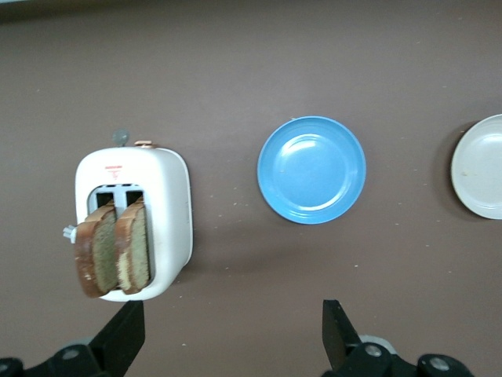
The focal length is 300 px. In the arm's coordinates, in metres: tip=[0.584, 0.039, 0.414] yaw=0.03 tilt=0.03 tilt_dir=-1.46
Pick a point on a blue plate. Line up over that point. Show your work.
Blue plate: pixel (311, 161)
Spot straight below the gripper: (248, 198)
Offset right in the image ≈ 0.120 m
Offset up in the image ≈ 0.068 m
Image right, in the arm's axes = (cos(yaw), sin(yaw)) = (cos(0.03), sin(0.03)) = (1.000, 0.030)
Image up, in the arm's axes = (-sin(yaw), cos(yaw)) = (-0.030, 1.000)
Move = offset right × image right + offset up × image up = 0.120 × (1.000, 0.030) + 0.068 × (-0.030, 1.000) = (0.118, 0.072) m
Goal = tip + move = (0.584, 0.039) + (0.118, 0.072) = (0.702, 0.111) m
Distance to move = √(0.118² + 0.072²) = 0.138 m
Lined up before the move (within 0.02 m)? 0.138 ≥ 0.02, so no
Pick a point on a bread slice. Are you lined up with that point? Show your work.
Bread slice: pixel (95, 250)
Spot straight below the gripper: (248, 198)
Offset right in the image ≈ -0.180 m
Offset up in the image ≈ -0.028 m
Image right, in the arm's axes = (cos(yaw), sin(yaw)) = (cos(0.03), sin(0.03)) = (1.000, 0.030)
Image up, in the arm's axes = (-sin(yaw), cos(yaw)) = (-0.030, 1.000)
Move = offset right × image right + offset up × image up = -0.180 × (1.000, 0.030) + (-0.028) × (-0.030, 1.000) = (-0.179, -0.033) m
Goal = tip + move = (0.584, 0.039) + (-0.179, -0.033) = (0.405, 0.006) m
Distance to move = √((-0.179)² + (-0.033)²) = 0.182 m
Lined up (within 0.02 m)? 0.182 ≥ 0.02, so no
